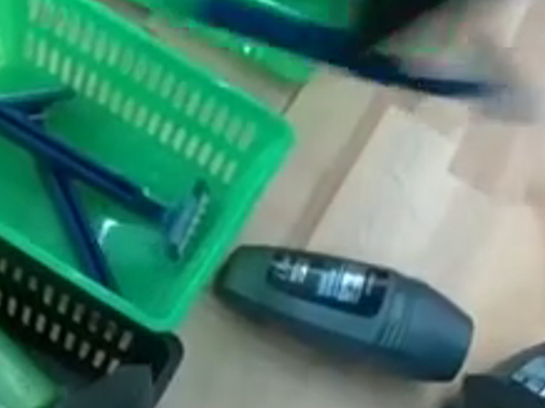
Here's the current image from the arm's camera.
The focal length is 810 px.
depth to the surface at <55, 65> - 378 millimetres.
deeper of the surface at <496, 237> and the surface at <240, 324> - The surface at <496, 237>.
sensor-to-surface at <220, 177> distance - 381 millimetres.
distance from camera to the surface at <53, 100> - 374 millimetres.
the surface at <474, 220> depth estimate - 429 millimetres.
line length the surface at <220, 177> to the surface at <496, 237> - 152 millimetres.
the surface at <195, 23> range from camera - 420 millimetres.
